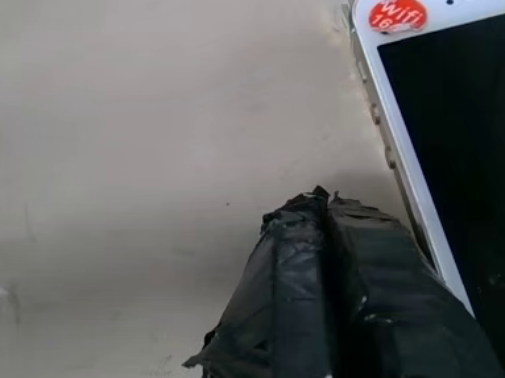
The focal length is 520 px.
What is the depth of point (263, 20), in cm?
12.4
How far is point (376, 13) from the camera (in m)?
0.11
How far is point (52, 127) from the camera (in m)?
0.12
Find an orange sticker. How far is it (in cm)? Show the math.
Position in the image: (398, 13)
Opposite edges: (370, 17), (426, 11)
Size in the image = √((426 − 370)² + (17 − 11)²) = 56 px
Physical size ≈ 1.2 cm
Distance = focal length × physical size / size in the image = 520 × 1.2 / 56 = 11.1 cm
